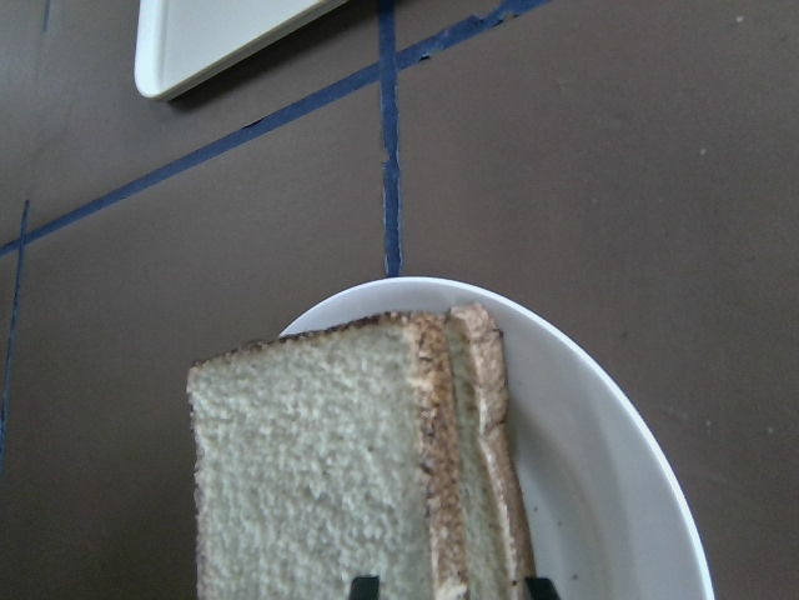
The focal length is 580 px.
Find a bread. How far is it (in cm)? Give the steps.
Location: (331, 455)
Opposite edges: (353, 323), (364, 574)
Span in the image = sqrt((364 - 353)^2 + (574 - 323)^2) = 251 px
True span: about 7.5 cm
Depth = focal length * true span / span in the image = 580 * 7.5 / 251 = 17.3 cm
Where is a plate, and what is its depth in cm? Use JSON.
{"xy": [612, 524], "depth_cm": 16.9}
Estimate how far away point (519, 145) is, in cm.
23.3
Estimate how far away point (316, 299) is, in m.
0.29
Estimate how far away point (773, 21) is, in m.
0.18
